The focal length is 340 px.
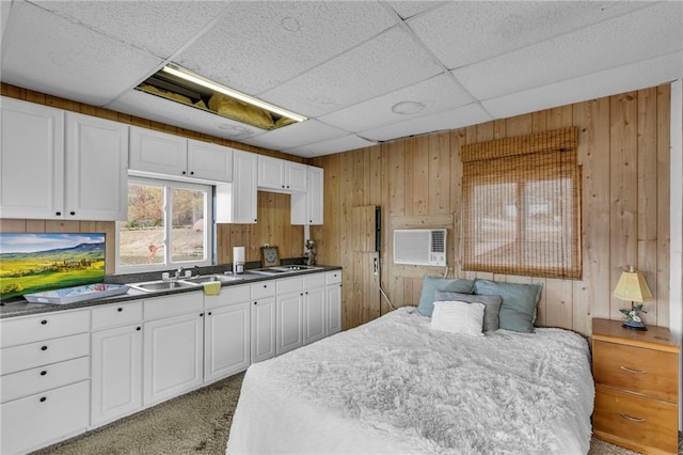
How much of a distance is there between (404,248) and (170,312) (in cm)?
238

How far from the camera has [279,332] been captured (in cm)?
360

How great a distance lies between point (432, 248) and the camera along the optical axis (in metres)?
3.54

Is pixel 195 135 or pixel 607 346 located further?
pixel 195 135

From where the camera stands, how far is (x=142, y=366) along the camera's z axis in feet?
8.52

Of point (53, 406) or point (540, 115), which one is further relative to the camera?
point (540, 115)

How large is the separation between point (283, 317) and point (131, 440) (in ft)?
5.41

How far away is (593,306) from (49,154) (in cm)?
427

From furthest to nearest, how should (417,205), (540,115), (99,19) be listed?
(417,205) → (540,115) → (99,19)

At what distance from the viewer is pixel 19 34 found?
1.82m

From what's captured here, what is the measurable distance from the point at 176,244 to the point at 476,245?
3017mm

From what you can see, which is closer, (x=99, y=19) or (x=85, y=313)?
(x=99, y=19)

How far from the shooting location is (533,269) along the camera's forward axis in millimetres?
2986

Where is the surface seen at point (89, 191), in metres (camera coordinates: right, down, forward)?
(-1.92, -0.27, 2.58)

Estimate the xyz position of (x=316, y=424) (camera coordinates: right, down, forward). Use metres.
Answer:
(-0.12, 0.91, 1.56)

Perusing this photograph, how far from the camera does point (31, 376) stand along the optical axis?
212cm

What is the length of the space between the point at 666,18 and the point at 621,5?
1.06 ft

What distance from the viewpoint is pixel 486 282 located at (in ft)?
10.1

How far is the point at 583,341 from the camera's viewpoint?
2.60 metres

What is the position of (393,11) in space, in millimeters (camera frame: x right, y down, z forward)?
(254, -1060, 1660)

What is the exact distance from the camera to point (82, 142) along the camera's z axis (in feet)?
8.33

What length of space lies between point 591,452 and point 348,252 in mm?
2865

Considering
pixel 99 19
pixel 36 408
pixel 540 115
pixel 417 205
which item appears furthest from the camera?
pixel 417 205
